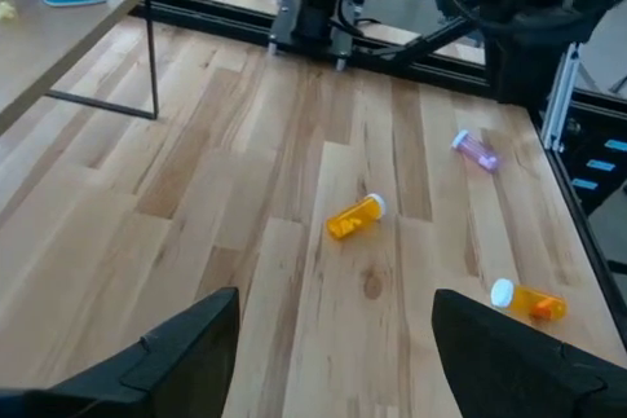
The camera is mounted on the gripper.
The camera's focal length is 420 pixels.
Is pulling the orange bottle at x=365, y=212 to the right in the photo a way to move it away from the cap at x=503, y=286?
no
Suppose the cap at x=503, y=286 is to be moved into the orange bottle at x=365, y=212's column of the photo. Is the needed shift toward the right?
no
